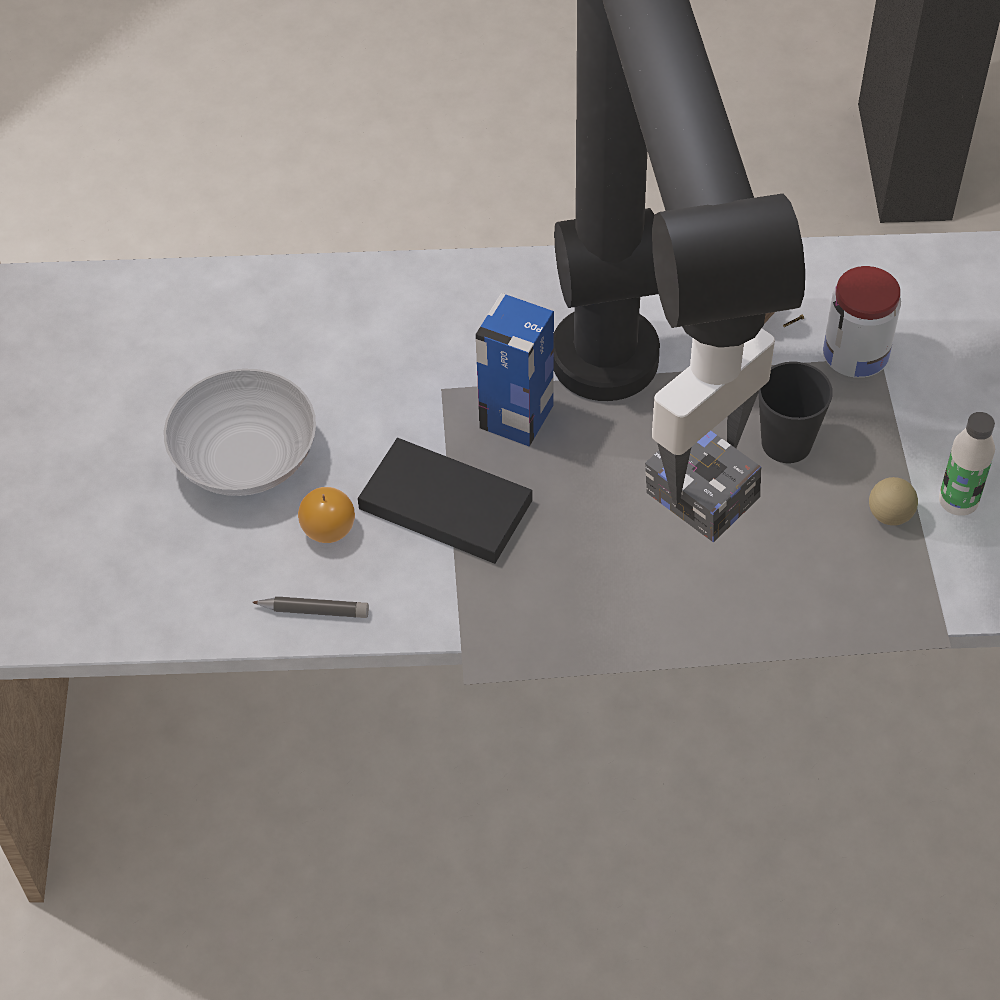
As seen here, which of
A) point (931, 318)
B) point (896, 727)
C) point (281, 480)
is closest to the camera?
point (281, 480)

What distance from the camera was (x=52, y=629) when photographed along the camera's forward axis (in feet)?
7.561

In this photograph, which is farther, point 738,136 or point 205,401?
point 738,136

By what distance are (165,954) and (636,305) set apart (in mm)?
1105

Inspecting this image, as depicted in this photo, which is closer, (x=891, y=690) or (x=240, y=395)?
(x=240, y=395)

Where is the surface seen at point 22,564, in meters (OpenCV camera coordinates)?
(-0.563, 0.076, 2.357)

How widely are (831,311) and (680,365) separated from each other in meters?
0.201

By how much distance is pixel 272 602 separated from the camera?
7.551 feet

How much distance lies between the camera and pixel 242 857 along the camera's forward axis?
281.0cm

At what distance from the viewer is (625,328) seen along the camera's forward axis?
2.416m

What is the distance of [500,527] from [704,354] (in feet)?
1.881

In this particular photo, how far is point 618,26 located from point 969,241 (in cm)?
90.5

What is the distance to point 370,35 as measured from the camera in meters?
3.785

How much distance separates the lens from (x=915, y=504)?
2.334 m

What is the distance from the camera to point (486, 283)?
259.8 cm

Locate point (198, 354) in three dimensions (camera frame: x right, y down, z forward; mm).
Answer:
(-383, -185, 2538)

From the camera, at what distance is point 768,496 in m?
2.393

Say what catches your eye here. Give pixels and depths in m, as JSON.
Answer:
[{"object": "box", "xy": [515, 368], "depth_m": 2.330}, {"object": "cup", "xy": [792, 410], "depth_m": 2.434}]
